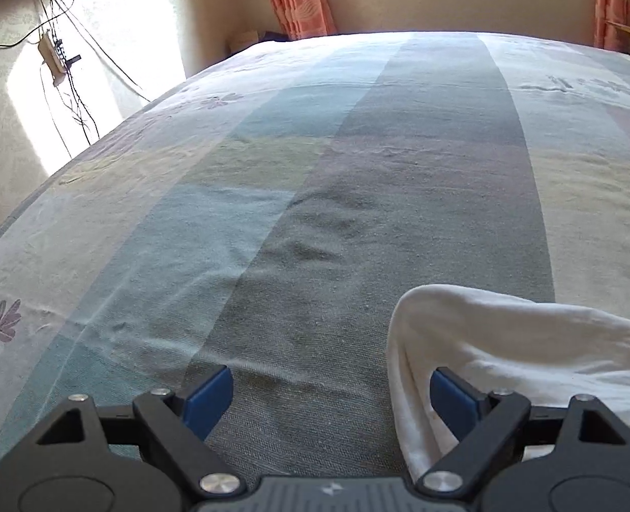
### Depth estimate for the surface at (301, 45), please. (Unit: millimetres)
1219 millimetres.

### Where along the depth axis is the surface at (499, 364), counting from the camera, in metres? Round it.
0.18 metres.

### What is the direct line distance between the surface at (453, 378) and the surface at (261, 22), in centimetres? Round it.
259 centimetres.

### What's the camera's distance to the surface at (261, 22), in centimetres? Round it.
213 centimetres.

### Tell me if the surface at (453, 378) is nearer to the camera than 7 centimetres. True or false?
False.

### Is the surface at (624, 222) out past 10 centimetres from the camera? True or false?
True.

